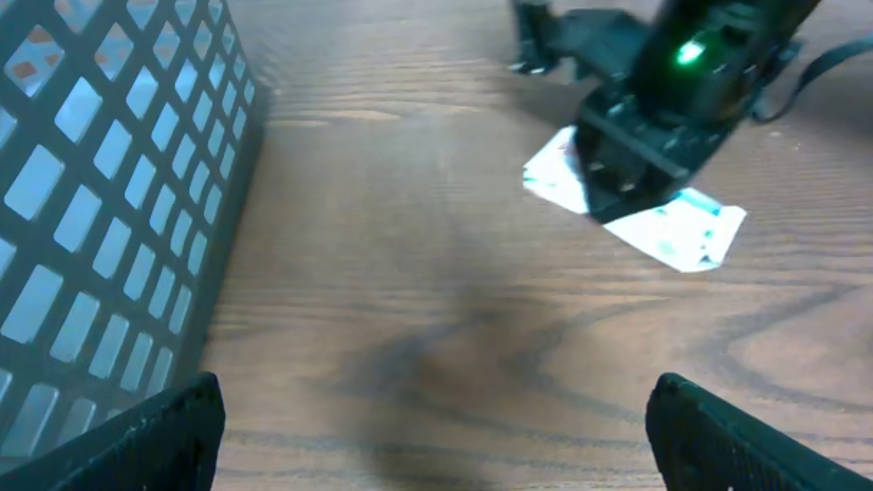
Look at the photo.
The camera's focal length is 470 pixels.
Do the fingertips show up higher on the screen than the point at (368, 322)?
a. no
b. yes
a. no
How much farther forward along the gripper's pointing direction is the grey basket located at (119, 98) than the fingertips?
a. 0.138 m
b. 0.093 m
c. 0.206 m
a. 0.138 m
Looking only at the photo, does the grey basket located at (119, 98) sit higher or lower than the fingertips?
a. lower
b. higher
b. higher
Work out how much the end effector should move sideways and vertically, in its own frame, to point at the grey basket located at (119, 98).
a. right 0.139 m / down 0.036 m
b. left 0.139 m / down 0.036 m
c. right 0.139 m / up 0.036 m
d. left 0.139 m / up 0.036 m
d. left 0.139 m / up 0.036 m
